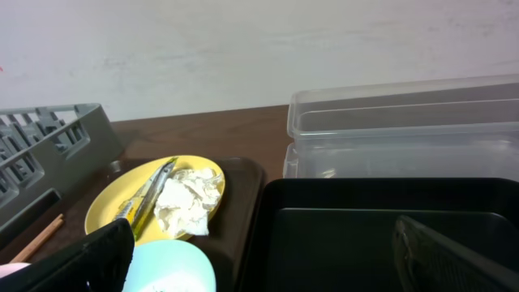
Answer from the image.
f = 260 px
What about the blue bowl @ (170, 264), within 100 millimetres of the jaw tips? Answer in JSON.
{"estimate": false}
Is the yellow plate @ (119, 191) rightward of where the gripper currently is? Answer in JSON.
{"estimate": false}
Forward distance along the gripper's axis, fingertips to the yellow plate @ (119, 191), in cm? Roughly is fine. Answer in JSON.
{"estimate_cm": 26}
